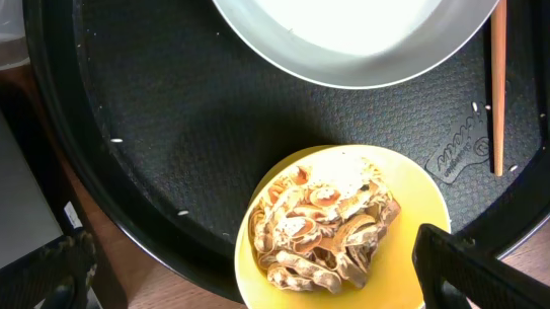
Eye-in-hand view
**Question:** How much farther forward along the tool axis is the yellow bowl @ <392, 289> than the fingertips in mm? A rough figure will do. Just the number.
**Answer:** 65

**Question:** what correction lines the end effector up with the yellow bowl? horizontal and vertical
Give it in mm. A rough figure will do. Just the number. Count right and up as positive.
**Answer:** [+84, -105]

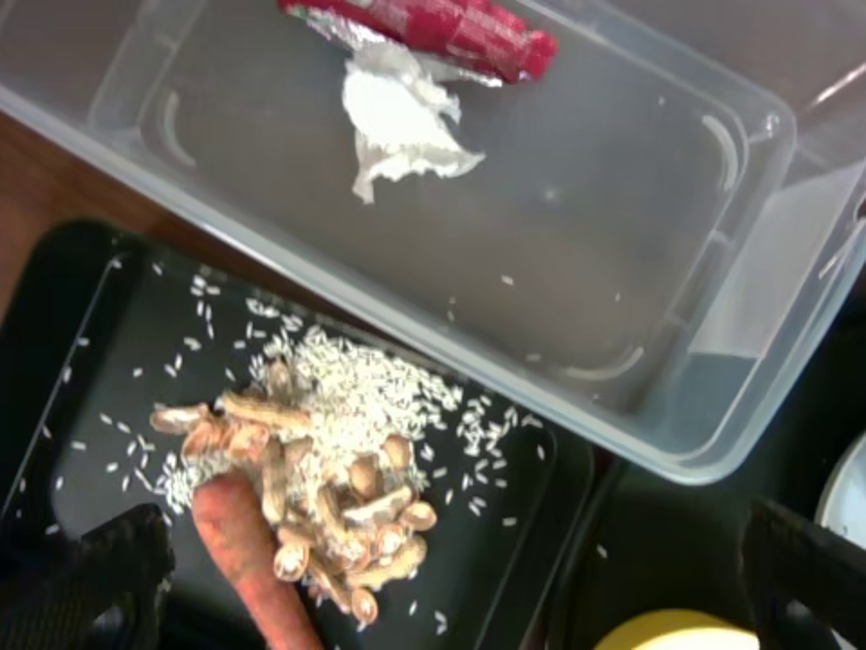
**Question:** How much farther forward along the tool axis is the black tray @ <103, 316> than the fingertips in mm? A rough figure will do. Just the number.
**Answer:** 202

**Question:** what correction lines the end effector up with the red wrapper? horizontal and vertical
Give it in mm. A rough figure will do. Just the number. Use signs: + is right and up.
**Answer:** [+3, +77]

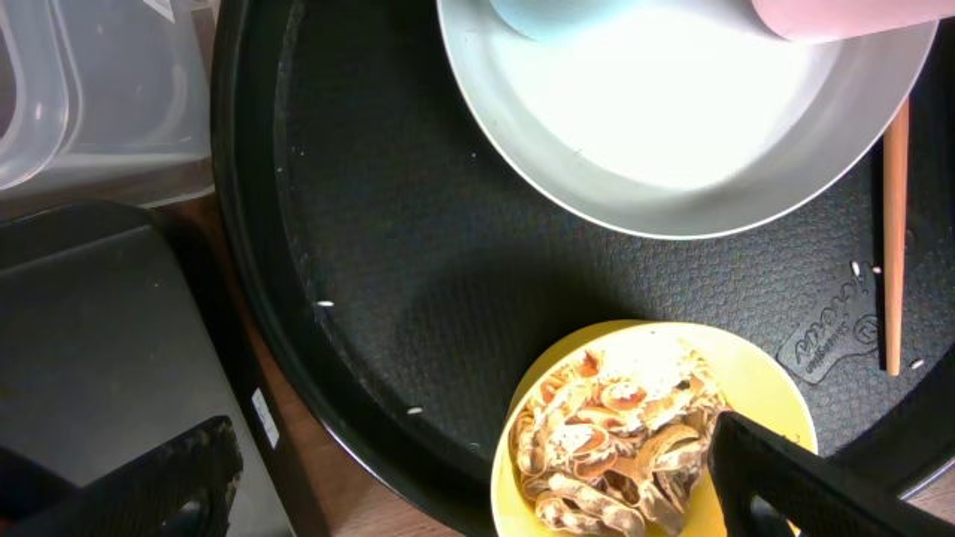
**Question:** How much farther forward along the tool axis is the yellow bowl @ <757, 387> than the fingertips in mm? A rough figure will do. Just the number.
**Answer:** 77

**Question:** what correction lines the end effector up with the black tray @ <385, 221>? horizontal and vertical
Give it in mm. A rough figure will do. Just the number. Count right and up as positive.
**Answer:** [-38, +1]

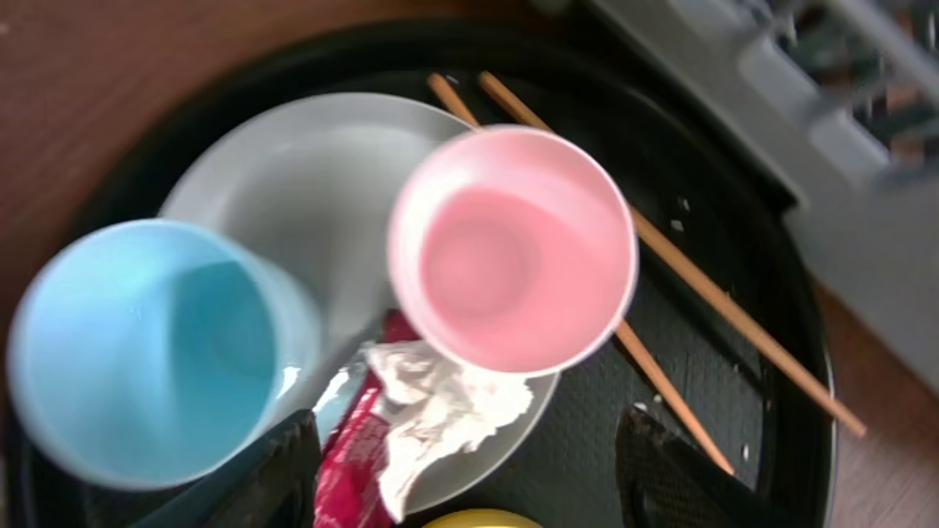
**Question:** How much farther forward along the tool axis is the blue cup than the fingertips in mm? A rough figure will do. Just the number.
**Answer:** 79

